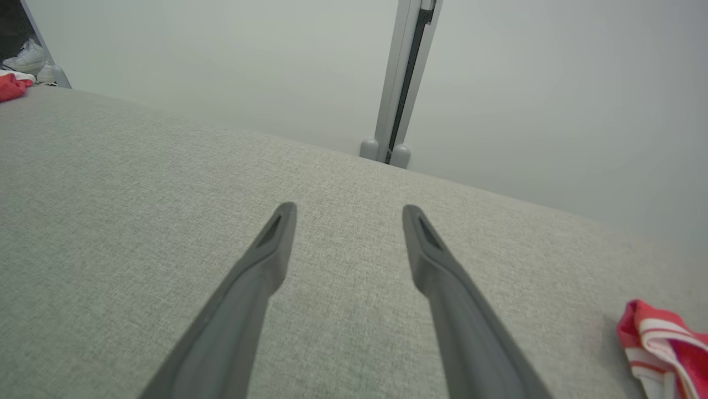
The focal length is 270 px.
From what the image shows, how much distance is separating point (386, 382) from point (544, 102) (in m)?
0.500

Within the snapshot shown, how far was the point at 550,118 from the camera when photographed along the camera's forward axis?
0.452 metres

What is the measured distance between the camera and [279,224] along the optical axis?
0.304 feet

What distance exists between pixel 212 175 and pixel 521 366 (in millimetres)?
254

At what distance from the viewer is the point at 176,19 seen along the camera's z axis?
21.48 inches

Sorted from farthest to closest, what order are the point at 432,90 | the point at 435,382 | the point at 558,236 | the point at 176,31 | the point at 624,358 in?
the point at 176,31, the point at 432,90, the point at 558,236, the point at 624,358, the point at 435,382

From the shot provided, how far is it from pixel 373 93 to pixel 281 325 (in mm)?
465

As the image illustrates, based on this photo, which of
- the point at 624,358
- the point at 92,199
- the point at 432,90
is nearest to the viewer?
the point at 624,358

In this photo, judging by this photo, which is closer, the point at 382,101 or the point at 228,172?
the point at 228,172

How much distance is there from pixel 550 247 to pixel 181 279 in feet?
0.917

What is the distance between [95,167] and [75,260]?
113 millimetres

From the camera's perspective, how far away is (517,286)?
18.6 cm

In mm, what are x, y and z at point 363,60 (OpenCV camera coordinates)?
(20, -246, 487)

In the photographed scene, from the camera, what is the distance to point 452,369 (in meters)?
0.062

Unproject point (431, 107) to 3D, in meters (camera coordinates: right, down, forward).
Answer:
(0.149, -0.167, 0.508)

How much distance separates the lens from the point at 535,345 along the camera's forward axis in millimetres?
154

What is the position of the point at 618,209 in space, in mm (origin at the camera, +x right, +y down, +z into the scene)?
(514, 26, 501)

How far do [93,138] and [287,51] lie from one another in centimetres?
36.2

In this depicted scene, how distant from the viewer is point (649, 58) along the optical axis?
35.9 cm

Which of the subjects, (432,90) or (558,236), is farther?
(432,90)

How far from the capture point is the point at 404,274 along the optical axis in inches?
7.17

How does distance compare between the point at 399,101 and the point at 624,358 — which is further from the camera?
the point at 399,101

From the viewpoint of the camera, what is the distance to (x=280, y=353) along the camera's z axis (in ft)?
0.442
